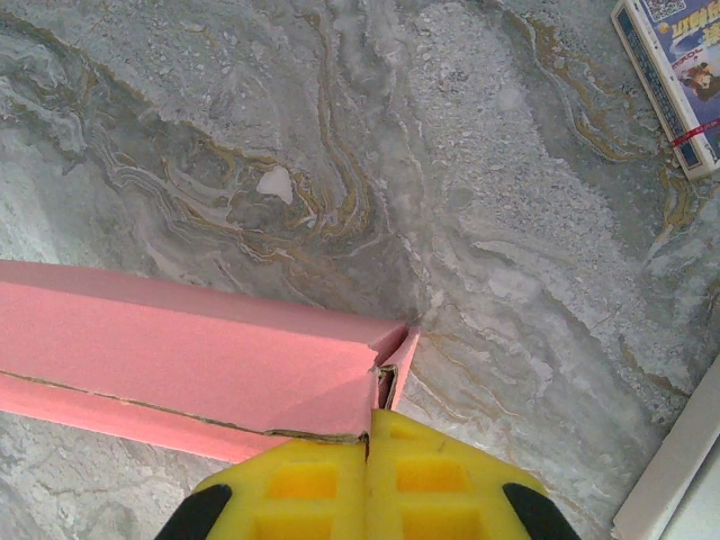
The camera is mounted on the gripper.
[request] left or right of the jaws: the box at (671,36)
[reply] right
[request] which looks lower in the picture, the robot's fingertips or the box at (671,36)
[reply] the robot's fingertips
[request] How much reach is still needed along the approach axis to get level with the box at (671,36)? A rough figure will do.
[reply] 14 cm
